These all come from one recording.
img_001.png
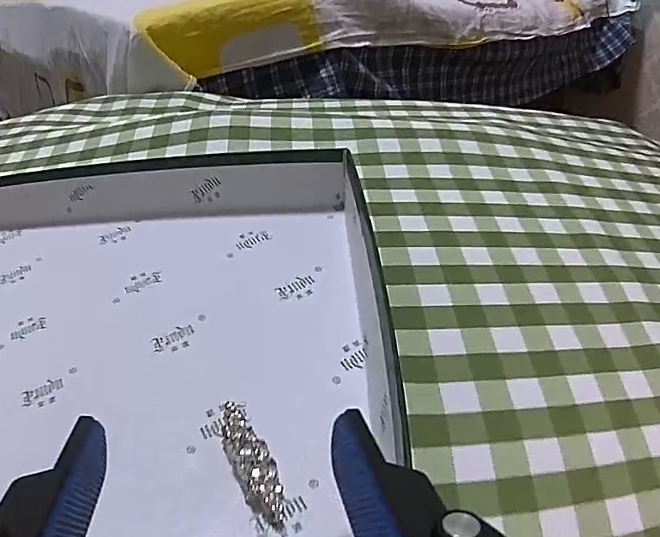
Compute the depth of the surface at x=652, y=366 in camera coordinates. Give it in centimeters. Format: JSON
{"estimate_cm": 20.4}

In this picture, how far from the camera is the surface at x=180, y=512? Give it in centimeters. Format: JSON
{"estimate_cm": 14.8}

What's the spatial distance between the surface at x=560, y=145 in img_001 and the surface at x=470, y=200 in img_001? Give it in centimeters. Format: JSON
{"estimate_cm": 13.2}

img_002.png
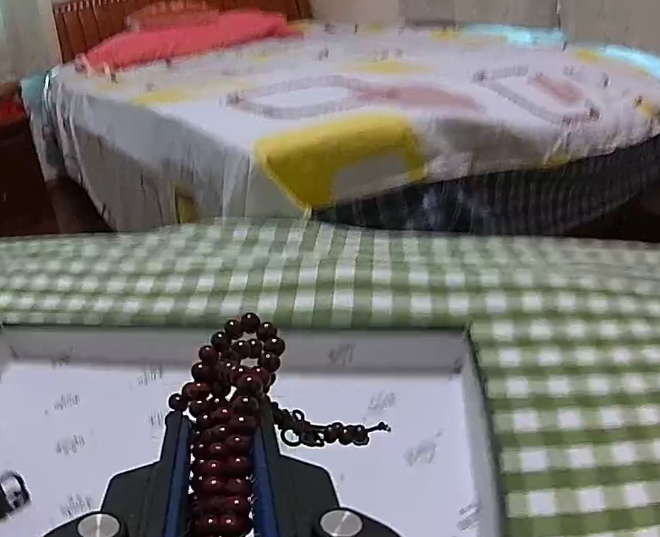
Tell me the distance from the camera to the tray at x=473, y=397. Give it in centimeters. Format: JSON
{"estimate_cm": 26.8}

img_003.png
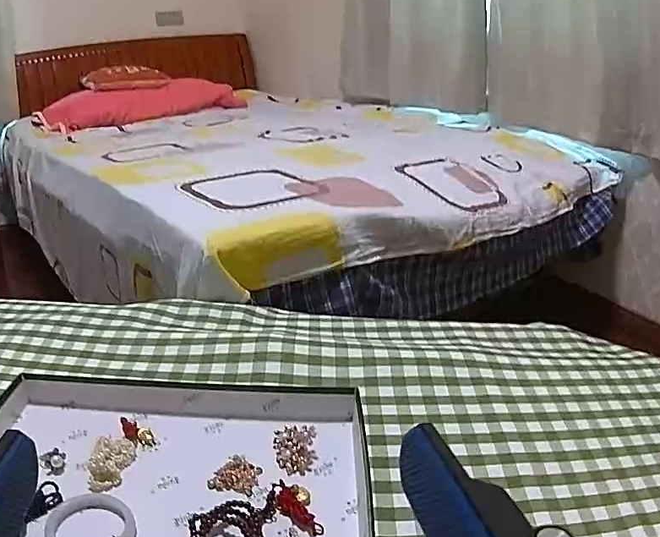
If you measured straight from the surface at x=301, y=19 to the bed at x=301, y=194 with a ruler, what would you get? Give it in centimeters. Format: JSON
{"estimate_cm": 202.3}

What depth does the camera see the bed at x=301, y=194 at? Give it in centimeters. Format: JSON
{"estimate_cm": 91.3}

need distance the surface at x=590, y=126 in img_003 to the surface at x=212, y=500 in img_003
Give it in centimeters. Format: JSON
{"estimate_cm": 160.6}

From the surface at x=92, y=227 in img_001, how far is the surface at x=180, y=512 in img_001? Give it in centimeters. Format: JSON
{"estimate_cm": 18.4}

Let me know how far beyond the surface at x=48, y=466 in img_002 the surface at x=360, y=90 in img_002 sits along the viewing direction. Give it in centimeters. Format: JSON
{"estimate_cm": 55.2}

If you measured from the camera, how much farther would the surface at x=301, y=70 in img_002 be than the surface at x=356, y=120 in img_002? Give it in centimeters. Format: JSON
{"estimate_cm": 42.5}

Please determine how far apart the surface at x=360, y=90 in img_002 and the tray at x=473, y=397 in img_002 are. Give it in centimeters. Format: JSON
{"estimate_cm": 63.9}

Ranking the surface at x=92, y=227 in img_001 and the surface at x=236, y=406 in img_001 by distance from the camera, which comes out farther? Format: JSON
{"estimate": "surface at x=92, y=227 in img_001"}

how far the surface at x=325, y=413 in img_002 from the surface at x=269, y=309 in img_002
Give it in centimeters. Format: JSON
{"estimate_cm": 11.9}

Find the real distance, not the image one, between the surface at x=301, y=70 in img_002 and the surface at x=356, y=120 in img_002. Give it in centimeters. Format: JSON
{"estimate_cm": 49.4}

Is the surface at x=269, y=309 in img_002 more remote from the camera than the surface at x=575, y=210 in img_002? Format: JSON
{"estimate": false}

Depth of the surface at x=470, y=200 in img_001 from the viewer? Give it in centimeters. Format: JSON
{"estimate_cm": 30.2}

